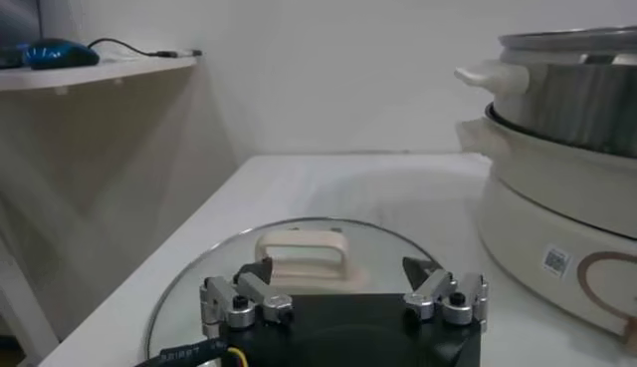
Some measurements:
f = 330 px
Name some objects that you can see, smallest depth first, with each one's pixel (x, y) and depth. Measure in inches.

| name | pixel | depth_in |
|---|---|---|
| stainless steel steamer pot | [574, 88] | 8.8 |
| glass pot lid | [536, 43] | 9.7 |
| white electric cooker | [557, 211] | 10.1 |
| glass pot lid | [309, 255] | 12.0 |
| white shelf | [22, 79] | 14.0 |
| blue computer mouse | [42, 54] | 16.2 |

